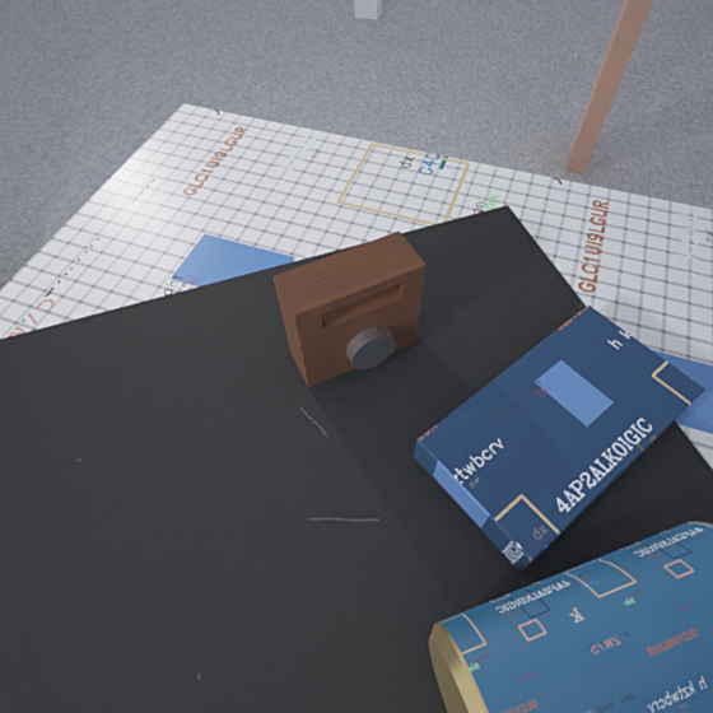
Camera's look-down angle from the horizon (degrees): 56
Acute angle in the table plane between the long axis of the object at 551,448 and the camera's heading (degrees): 53
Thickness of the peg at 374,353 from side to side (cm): 2.7
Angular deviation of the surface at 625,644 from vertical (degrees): 82
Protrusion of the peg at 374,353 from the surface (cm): 0.8
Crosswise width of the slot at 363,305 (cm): 1.3
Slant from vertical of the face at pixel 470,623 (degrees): 31
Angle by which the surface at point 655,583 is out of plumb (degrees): 58
